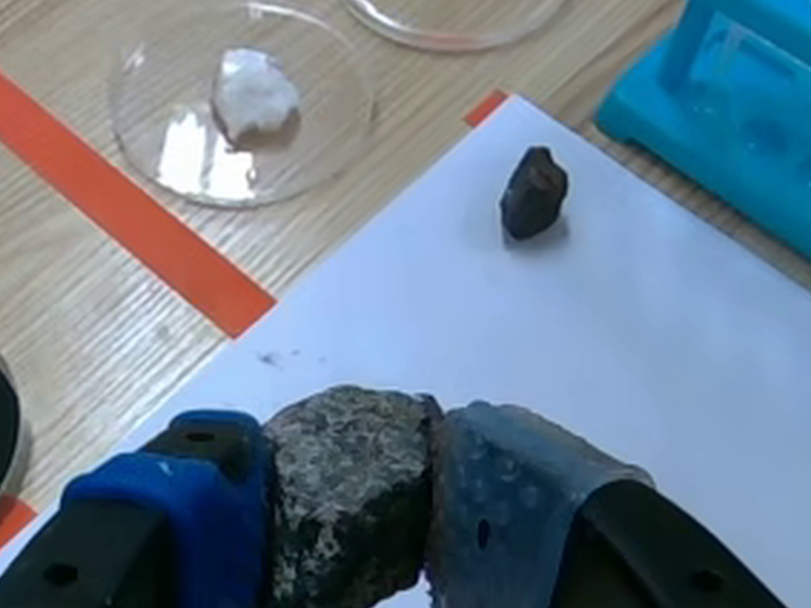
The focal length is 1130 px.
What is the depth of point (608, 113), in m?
0.368
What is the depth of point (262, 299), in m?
0.354
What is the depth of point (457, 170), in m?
0.371
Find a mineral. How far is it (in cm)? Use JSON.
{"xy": [345, 486], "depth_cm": 13.7}
